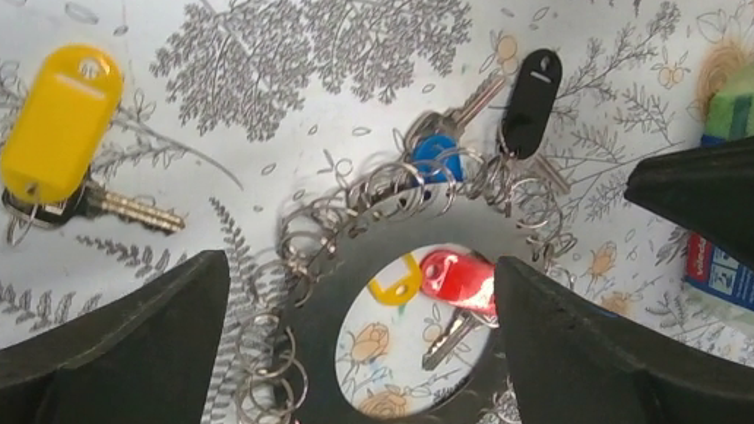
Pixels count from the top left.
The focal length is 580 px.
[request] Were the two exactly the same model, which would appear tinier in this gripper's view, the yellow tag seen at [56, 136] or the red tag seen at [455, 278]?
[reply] The red tag
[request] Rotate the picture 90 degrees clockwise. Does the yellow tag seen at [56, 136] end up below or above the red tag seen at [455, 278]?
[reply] Above
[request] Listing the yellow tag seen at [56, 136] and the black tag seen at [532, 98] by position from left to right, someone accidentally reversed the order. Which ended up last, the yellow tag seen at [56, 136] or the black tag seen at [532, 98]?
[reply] The yellow tag
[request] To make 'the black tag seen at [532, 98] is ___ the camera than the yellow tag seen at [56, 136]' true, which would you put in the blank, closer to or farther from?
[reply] Farther from
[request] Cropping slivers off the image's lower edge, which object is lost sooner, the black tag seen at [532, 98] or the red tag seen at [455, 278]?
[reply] The red tag
